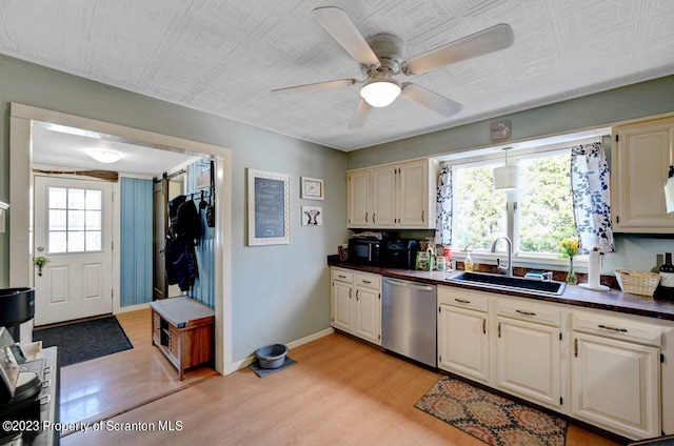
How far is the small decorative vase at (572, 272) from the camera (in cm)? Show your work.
Opposite edges: (571, 256), (571, 284)
True size ≈ 24.3 cm
Size in the image = 284 - 256 = 28 px
Focal length ≈ 280 px
Depth = focal length * true size / size in the image = 280 * 24.3 / 28 = 243.0 cm
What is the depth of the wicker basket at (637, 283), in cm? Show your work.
Opposite edges: (615, 276), (660, 279)
True size ≈ 32.8 cm
Size in the image = sqrt((660 - 615)^2 + (279 - 276)^2) = 45 px
Depth = focal length * true size / size in the image = 280 * 32.8 / 45 = 204.1 cm
